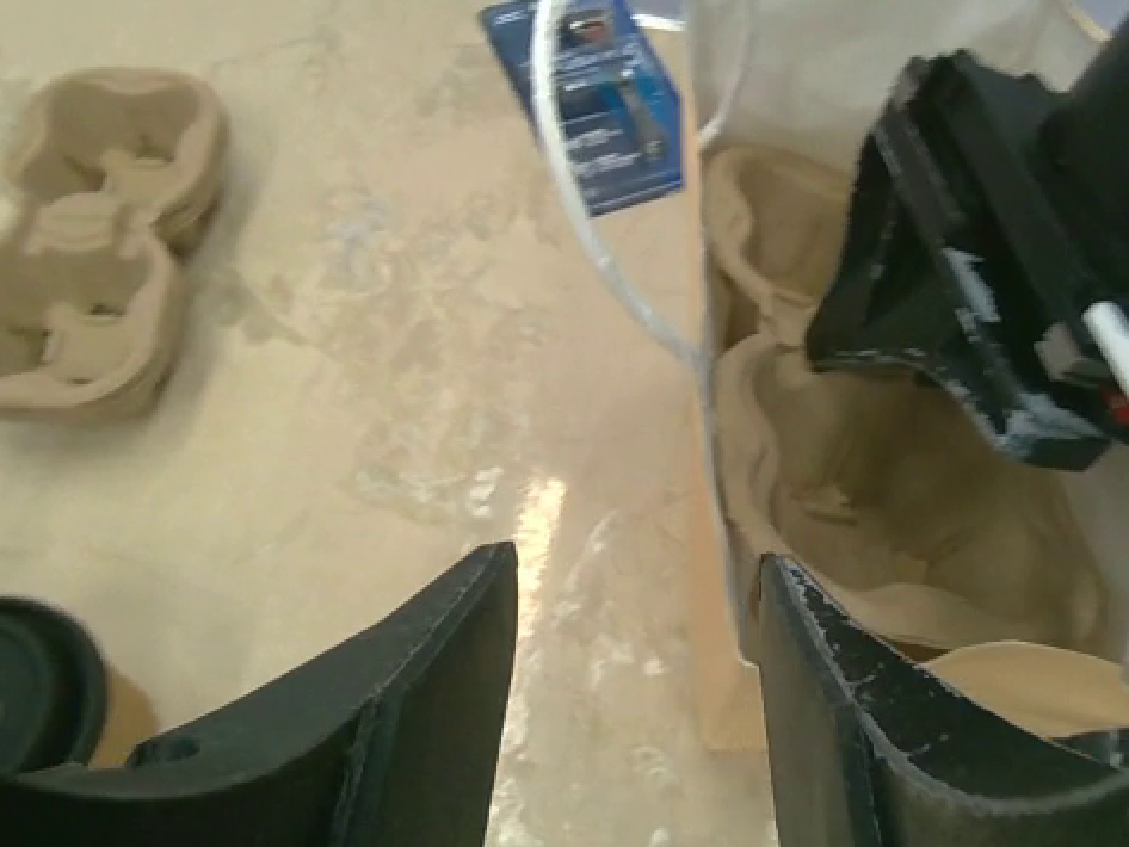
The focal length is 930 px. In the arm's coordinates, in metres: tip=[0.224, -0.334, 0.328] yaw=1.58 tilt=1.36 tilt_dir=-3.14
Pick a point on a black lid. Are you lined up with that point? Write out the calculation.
Black lid: pixel (5, 674)
Where the gripper would land, going straight down: (629, 811)
Offset right in the picture ~ -0.222 m
Offset up in the picture ~ 0.029 m
Picture right, in the arm's axes = (cos(yaw), sin(yaw)) = (cos(1.58), sin(1.58)) = (-0.009, 1.000)
Picture up, in the arm's axes = (-sin(yaw), cos(yaw)) = (-1.000, -0.009)
Move = offset right * picture right + offset up * picture up = -0.222 * (-0.009, 1.000) + 0.029 * (-1.000, -0.009) = (-0.027, -0.222) m
Target = tip + move = (0.224, -0.334) + (-0.027, -0.222) = (0.197, -0.556) m
Length of the move = sqrt((-0.027)**2 + (-0.222)**2) = 0.224 m
Lined up (within 0.02 m)? 0.224 >= 0.02, so no
